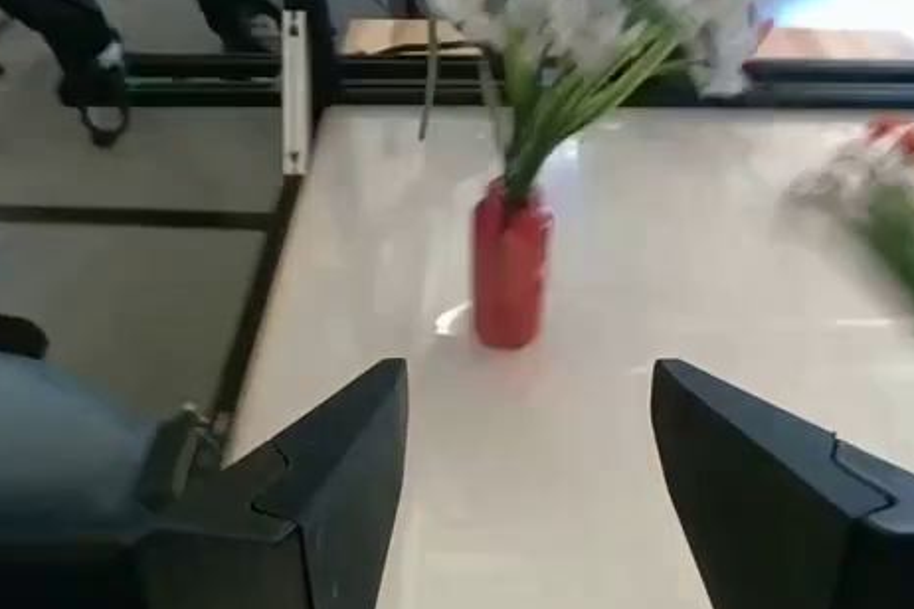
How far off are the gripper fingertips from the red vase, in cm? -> Around 29.3 centimeters.
